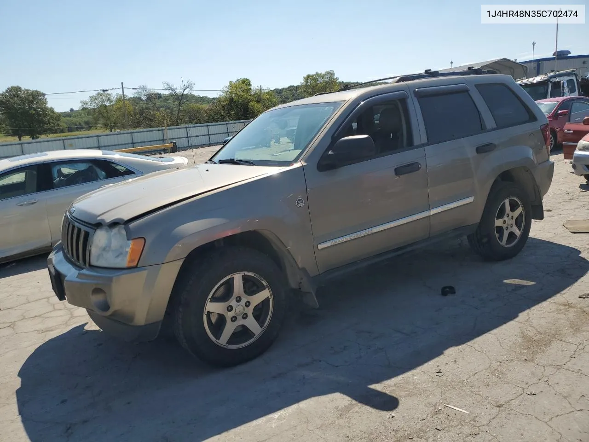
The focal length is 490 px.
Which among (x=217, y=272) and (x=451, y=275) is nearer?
(x=217, y=272)

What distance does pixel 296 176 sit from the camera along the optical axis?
12.3ft

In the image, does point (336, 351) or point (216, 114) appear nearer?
point (336, 351)

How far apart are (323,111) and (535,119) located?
260 cm

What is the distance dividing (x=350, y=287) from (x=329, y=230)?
1.32 metres

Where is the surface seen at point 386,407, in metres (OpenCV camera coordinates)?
(0.55, 1.11, 2.92)

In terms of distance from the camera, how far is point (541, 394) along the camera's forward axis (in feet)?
9.61

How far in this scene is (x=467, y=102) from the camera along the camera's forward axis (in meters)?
4.95

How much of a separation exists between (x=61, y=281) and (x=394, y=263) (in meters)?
3.49

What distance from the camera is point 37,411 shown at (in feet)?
10.7

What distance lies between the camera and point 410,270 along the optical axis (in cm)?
536

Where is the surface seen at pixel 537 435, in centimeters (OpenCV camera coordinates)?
(128, 113, 257)

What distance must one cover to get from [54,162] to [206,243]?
15.3ft

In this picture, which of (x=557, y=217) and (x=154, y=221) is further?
(x=557, y=217)

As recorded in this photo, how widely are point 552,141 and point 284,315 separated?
1287 centimetres

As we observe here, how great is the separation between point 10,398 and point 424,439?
2823 millimetres

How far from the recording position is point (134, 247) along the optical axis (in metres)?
3.15

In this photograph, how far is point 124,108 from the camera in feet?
196

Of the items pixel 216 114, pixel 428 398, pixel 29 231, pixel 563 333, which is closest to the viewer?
pixel 428 398

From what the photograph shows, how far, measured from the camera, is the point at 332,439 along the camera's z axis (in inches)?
106

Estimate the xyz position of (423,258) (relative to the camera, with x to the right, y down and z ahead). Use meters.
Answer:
(1.51, 0.43, 5.73)

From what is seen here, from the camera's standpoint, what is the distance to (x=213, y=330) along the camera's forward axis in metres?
3.43

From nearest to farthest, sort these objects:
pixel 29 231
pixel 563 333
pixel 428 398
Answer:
1. pixel 428 398
2. pixel 563 333
3. pixel 29 231
